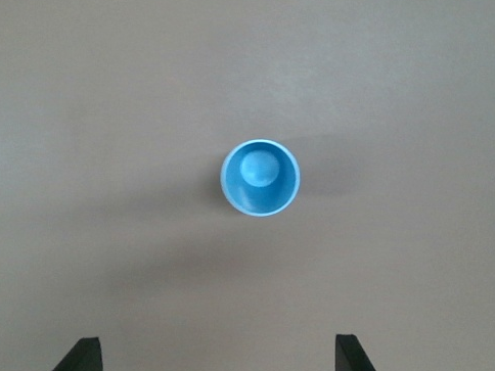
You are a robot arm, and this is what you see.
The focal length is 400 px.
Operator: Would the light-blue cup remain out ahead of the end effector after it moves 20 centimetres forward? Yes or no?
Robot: Yes
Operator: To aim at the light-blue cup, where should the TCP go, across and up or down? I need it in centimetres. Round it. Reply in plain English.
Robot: The horizontal and vertical correction to target the light-blue cup is 3 centimetres to the right and 5 centimetres up.
